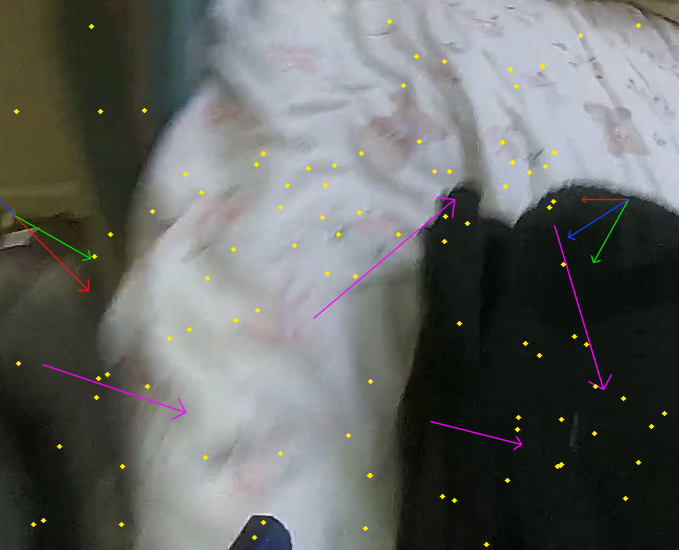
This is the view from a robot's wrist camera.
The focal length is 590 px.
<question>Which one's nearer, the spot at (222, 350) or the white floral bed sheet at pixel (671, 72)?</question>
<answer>The spot at (222, 350)</answer>
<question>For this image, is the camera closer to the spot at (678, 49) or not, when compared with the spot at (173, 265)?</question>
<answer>No</answer>
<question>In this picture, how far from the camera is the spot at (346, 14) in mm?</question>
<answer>439 mm</answer>
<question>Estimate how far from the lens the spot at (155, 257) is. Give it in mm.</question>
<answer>298 mm</answer>
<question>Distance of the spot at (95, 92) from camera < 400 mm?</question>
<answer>Yes</answer>
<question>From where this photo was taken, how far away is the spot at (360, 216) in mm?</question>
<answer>347 mm</answer>
